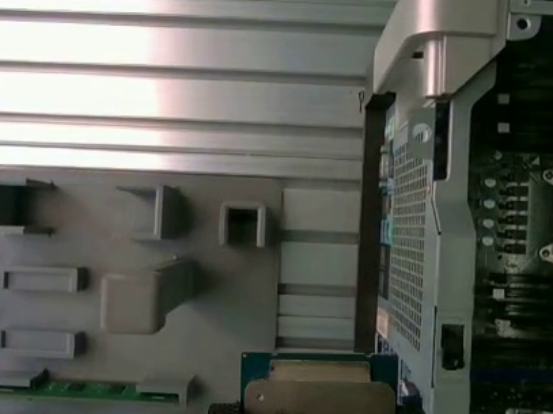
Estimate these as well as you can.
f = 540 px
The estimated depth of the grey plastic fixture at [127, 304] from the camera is 0.26 m.
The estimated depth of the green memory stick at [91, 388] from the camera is 0.38 m.
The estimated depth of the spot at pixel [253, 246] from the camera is 0.40 m.
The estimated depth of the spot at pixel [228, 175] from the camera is 0.41 m.
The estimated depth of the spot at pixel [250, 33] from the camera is 0.41 m.
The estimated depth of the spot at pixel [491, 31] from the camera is 0.24 m.
